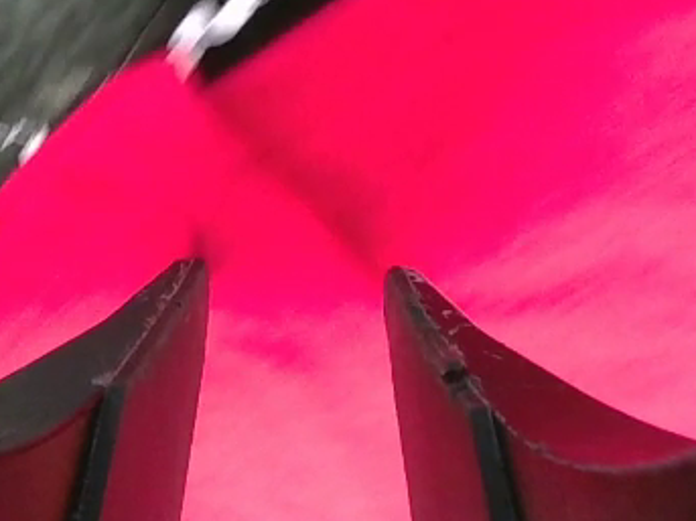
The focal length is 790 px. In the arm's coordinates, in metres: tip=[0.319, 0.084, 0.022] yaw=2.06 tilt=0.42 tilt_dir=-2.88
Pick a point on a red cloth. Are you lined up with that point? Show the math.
Red cloth: at (642, 108)
Spot straight below the gripper: (293, 277)
Error right in the picture ≈ 0.066 m
Error up in the picture ≈ 0.032 m
Picture right, in the arm's axes = (cos(yaw), sin(yaw)) = (cos(2.06), sin(2.06)) = (-0.470, 0.883)
Picture up, in the arm's axes = (-sin(yaw), cos(yaw)) = (-0.883, -0.470)
Move = error right · picture right + error up · picture up = 0.066 · (-0.470, 0.883) + 0.032 · (-0.883, -0.470) = (-0.059, 0.043) m
Target = tip + move = (0.319, 0.084) + (-0.059, 0.043) = (0.260, 0.127) m
Distance to move = √((-0.059)² + 0.043²) = 0.073 m
Lined up (within 0.02 m)? 0.073 ≥ 0.02, so no
